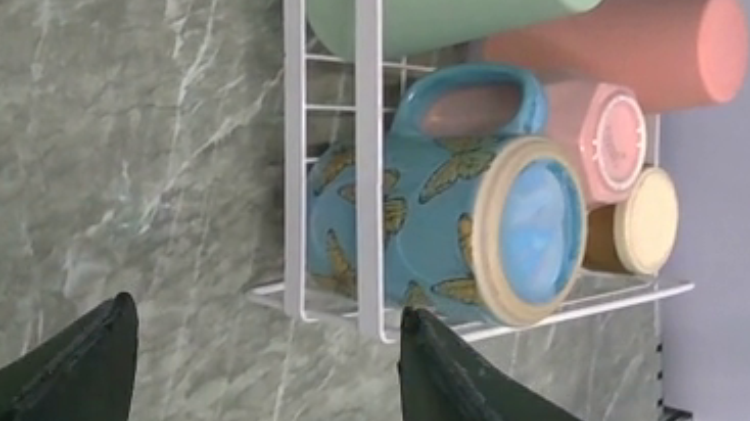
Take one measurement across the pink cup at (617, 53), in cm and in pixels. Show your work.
Actual size ≈ 14.1 cm
Opposite edges: (485, 58), (746, 50)
Size in the image = √((746 - 485)² + (58 - 50)²) = 261 px
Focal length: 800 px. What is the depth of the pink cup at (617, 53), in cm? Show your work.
Distance from the camera = focal length · actual size / size in the image = 800 · 14.1 / 261 = 43.2 cm
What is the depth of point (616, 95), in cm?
38.7
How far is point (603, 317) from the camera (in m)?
0.705
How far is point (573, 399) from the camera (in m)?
0.683
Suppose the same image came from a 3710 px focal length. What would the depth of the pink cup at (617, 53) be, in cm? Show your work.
Distance from the camera = focal length · actual size / size in the image = 3710 · 14.1 / 261 = 200.4 cm
